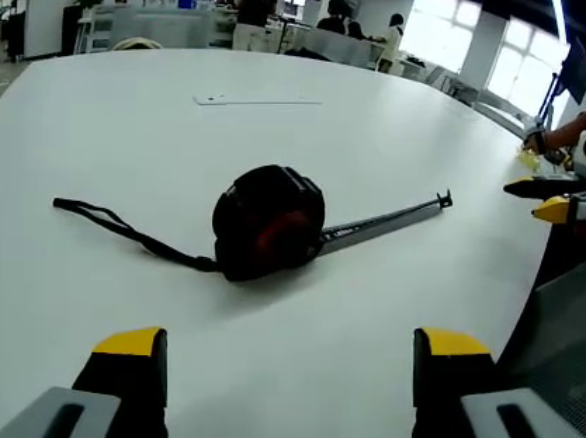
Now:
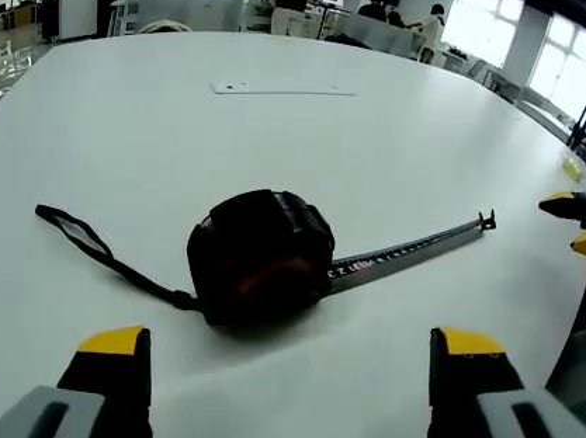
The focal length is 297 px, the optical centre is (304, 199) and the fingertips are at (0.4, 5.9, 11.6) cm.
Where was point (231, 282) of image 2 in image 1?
[251, 239]
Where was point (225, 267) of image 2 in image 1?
[247, 226]
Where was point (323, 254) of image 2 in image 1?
[319, 217]
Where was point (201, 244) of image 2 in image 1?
[225, 211]
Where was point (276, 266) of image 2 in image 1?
[288, 219]
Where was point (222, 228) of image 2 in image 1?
[244, 195]
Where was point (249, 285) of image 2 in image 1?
[265, 240]
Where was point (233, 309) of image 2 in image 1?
[250, 265]
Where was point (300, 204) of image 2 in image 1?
[299, 175]
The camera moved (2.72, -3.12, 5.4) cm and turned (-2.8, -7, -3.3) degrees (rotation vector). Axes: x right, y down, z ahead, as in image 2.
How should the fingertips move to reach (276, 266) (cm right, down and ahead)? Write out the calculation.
Same point in image 1: (288, 219)
Lens distortion: small
Corrected for the turn = (288, 219) rotated by (2.8, 7, 3.3) degrees = (324, 205)
Parallax in y = 205 - 266 = -61 px
Pixels from centre = 205 - 199 = 6 px
Depth = (focal length * move down - pixels from centre * move ahead) / parallax = (297 * (-3.12) - 6 * 5.4) / (-61) = (-926.64 - 32.4) / (-61) = -959.04 / (-61) = 15.7 cm
Right of the camera = (x - centre x) * depth / focal length = (276 - 304) * 15.7 / 297 = -1.5 cm
Down from the camera = (y - centre y) * depth / focal length = (266 - 199) * 15.7 / 297 = 3.5 cm
Offset = (right, down, depth) - fingertips = (-1.5, 3.5, 15.7) - (0.4, 5.9, 11.6) = (-1.9, -2.4, 4.1) cm
If I closed now, would that point be between the fingertips? no
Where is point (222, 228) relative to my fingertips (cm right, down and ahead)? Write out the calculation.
Same point in image 1: (244, 195)
Lens distortion: small
Corrected for the turn = (244, 195) rotated by (2.8, 7, 3.3) degrees = (282, 178)
Parallax in x = 282 - 222 = 60 px
Pixels from centre = 282 - 304 = -22 px
Depth = (focal length * move right - pixels from centre * move ahead) / parallax = (297 * 2.72 - (-22) * 5.4) / 60 = (807.84 - (-118.8)) / 60 = 926.64 / 60 = 15.4 cm
Right of the camera = (x - centre x) * depth / focal length = (222 - 304) * 15.4 / 297 = -4.3 cm
Down from the camera = (y - centre y) * depth / focal length = (228 - 199) * 15.4 / 297 = 1.5 cm
Offset = (right, down, depth) - fingertips = (-4.3, 1.5, 15.4) - (0.4, 5.9, 11.6) = (-4.7, -4.4, 3.8) cm
If I closed now, would that point be between the fingertips? no
